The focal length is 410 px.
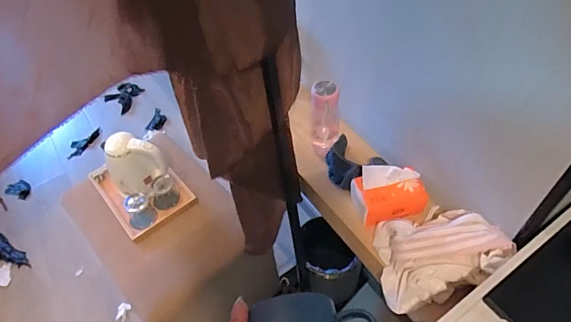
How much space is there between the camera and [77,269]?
166.6 cm

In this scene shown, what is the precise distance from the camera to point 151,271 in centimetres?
116.2

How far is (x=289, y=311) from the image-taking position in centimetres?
36.9

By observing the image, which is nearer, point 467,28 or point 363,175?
point 467,28

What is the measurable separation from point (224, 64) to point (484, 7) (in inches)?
17.92

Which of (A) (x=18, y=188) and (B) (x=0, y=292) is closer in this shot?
(B) (x=0, y=292)

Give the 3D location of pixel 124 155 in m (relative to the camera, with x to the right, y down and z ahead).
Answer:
(-0.479, -0.017, 1.233)

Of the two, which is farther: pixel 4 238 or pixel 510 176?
pixel 4 238

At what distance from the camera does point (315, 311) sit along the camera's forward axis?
0.37m

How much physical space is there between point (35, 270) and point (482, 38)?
1.78 m

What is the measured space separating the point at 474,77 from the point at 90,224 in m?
1.17

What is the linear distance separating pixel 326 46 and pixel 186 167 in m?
0.68

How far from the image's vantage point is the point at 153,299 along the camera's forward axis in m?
1.13

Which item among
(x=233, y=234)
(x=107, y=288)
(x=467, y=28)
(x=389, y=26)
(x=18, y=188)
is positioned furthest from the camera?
(x=18, y=188)

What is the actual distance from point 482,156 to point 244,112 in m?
0.47

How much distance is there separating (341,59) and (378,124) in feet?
0.61

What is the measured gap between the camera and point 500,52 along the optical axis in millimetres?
712

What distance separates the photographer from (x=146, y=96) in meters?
2.33

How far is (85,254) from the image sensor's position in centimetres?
169.5

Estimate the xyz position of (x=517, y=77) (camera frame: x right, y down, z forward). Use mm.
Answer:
(391, -140, 700)

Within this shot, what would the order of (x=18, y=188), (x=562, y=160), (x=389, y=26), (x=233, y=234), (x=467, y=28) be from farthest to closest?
(x=18, y=188) > (x=233, y=234) > (x=389, y=26) > (x=467, y=28) > (x=562, y=160)

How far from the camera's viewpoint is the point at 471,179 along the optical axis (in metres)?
0.84

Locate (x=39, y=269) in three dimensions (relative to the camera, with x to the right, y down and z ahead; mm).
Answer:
(-997, 441, 1679)
